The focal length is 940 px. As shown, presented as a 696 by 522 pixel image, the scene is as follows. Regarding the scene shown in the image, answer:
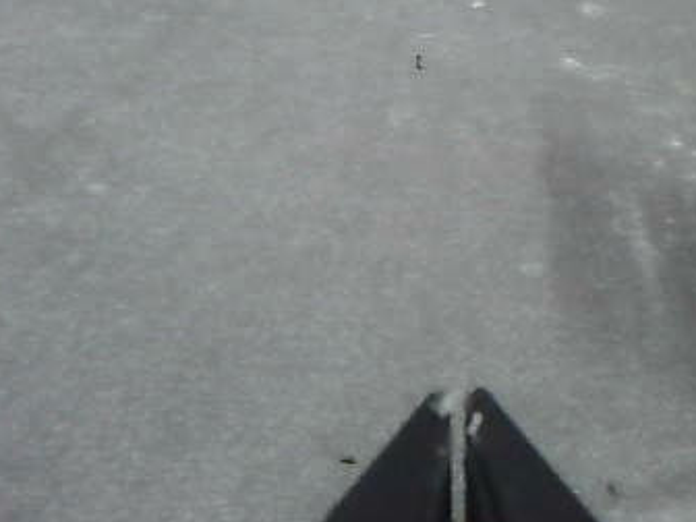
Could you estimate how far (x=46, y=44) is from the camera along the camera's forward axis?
1.557 ft

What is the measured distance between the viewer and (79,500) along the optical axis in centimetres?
26.2

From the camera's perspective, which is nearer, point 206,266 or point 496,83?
point 206,266

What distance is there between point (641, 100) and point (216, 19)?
224 millimetres

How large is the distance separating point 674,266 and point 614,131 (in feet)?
0.32

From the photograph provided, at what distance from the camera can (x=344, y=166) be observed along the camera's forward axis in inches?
15.26

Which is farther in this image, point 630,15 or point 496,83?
point 630,15

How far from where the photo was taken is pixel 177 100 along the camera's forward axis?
0.43 m

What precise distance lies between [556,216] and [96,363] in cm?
17.3

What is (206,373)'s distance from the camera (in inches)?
11.69

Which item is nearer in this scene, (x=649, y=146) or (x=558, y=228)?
(x=558, y=228)

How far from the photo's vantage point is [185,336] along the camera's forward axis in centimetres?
31.0

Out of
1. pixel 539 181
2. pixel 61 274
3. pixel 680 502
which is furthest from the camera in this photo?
pixel 539 181

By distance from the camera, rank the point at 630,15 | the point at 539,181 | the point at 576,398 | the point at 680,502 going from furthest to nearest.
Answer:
the point at 630,15
the point at 539,181
the point at 576,398
the point at 680,502

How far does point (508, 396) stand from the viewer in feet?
0.94

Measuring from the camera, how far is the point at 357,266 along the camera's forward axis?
336 mm

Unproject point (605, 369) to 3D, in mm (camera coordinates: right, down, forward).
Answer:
(81, 35, 293)

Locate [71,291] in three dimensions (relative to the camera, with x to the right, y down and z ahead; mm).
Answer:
(-91, 9, 328)

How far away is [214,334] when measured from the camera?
0.31m

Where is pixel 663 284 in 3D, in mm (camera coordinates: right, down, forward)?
(112, 9, 325)

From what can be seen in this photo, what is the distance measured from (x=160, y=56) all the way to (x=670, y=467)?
314 mm

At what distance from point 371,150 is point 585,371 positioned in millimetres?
147

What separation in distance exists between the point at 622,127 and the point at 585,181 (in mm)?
52
